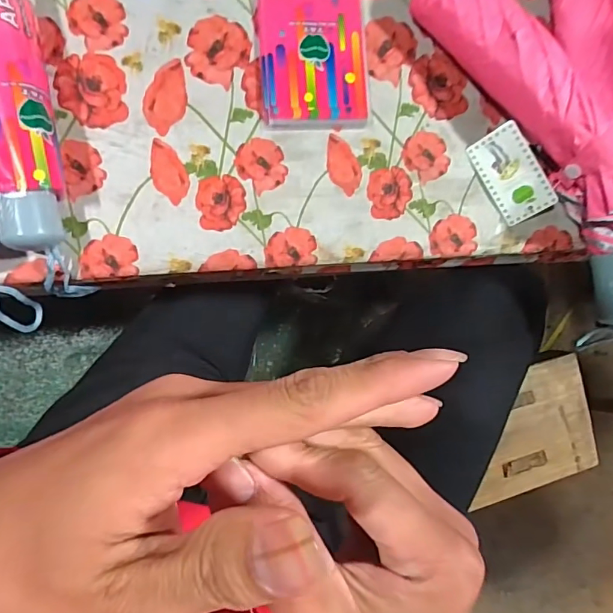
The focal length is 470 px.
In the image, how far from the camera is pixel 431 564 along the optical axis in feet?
0.516

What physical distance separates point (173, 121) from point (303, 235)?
0.413 ft

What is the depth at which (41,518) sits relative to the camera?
126 mm

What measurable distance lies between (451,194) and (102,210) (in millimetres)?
268

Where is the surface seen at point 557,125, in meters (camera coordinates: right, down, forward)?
(0.183, -0.131, 0.344)

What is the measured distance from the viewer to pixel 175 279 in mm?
399

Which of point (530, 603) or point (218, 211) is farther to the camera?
point (530, 603)

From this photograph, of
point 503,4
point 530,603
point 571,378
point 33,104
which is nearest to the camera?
point 33,104

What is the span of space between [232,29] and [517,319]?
0.338 meters

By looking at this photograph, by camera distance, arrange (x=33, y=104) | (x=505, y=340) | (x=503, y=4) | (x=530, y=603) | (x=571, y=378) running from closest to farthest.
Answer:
(x=33, y=104)
(x=503, y=4)
(x=505, y=340)
(x=571, y=378)
(x=530, y=603)

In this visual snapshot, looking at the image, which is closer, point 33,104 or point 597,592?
point 33,104

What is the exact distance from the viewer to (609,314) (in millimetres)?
395

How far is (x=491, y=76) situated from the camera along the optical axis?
35.4 centimetres

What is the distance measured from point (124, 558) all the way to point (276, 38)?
1.162 feet

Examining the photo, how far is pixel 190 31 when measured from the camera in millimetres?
349

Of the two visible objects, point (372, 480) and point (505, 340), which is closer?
point (372, 480)

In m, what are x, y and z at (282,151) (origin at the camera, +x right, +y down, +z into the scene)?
(-0.019, -0.118, 0.361)

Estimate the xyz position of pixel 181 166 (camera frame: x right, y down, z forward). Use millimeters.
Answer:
(-93, -103, 350)

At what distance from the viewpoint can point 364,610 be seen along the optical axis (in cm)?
16.1

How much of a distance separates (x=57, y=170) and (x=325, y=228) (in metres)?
0.188

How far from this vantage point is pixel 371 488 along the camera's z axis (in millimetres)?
165

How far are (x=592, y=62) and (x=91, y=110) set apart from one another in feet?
1.235

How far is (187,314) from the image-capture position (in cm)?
45.8
